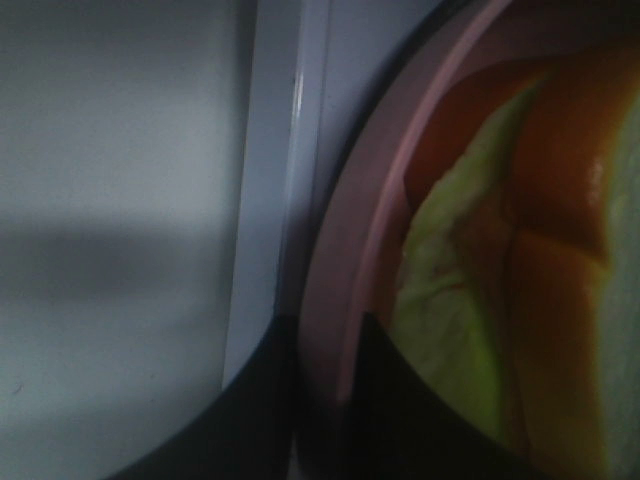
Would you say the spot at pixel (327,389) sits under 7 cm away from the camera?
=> nope
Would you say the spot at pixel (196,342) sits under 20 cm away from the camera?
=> yep
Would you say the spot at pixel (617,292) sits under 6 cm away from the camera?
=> nope
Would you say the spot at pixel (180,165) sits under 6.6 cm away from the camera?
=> nope
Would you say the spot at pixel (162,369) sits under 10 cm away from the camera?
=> nope
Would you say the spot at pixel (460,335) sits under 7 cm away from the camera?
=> nope
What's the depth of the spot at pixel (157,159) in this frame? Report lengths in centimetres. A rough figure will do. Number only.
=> 15
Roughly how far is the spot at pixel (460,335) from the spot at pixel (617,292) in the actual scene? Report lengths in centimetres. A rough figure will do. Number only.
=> 3
